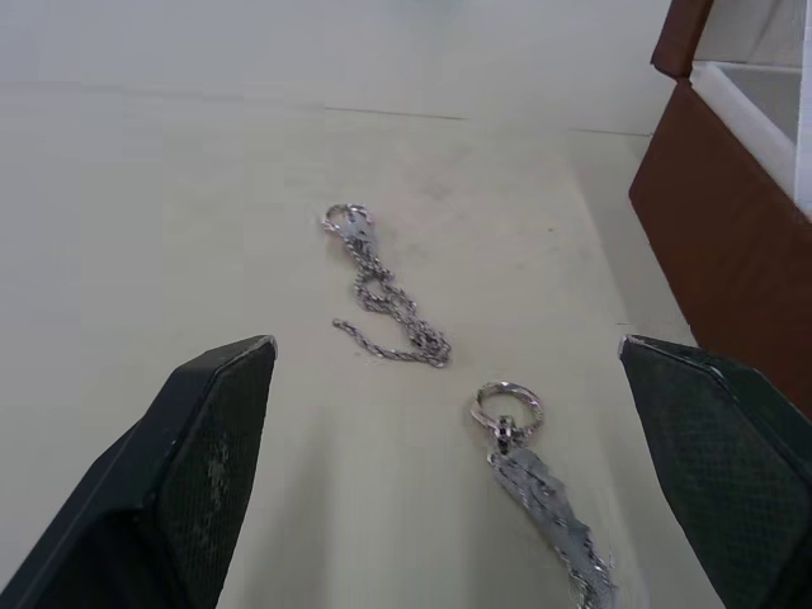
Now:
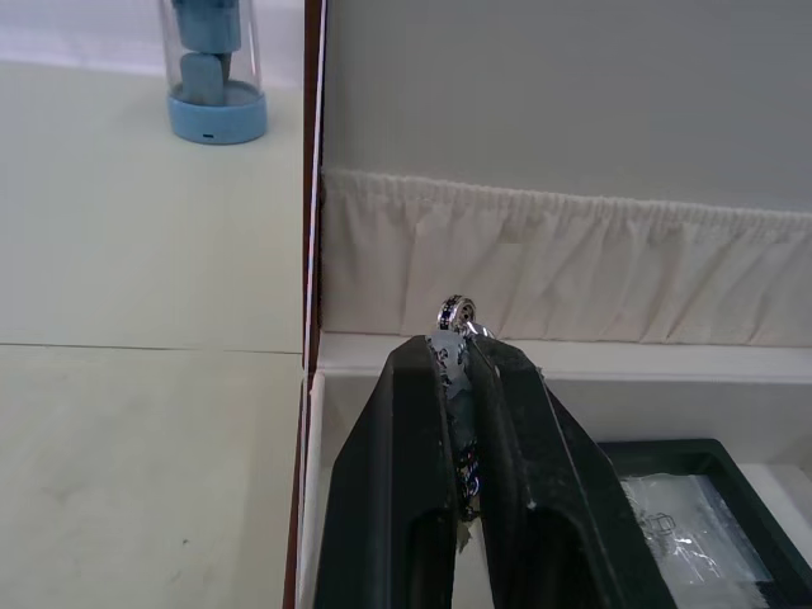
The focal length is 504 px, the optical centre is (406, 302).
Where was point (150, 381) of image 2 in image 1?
[458, 132]
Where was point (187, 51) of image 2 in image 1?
out of view
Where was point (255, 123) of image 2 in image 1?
out of view
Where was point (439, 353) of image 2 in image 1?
on the gripper
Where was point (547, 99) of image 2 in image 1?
out of view
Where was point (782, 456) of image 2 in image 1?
out of view
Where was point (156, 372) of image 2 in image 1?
[461, 127]
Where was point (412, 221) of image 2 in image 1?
out of view
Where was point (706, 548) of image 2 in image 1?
out of view
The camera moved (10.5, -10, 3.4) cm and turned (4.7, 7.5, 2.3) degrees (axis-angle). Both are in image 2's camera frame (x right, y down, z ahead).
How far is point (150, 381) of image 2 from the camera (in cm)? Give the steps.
Same point in image 1: (458, 132)
Lens distortion: small
Corrected for the turn = (458, 132) rotated by (-4.7, -7.5, -2.3) degrees = (386, 177)
Shift in x = 386 − 150 = 236 px
Pixels from centre = 386 − 406 = -20 px
Depth = (focal length × move right − pixels from centre × move ahead) ÷ shift = (504 × 10.5 − (-20) × 3.4) ÷ 236 = (5292 − (-68)) ÷ 236 = 5360 ÷ 236 = 22.7 cm
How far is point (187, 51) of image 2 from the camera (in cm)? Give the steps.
Same point in image 1: out of view, so can't triangulate
Estimated depth ≈ 37.3 cm
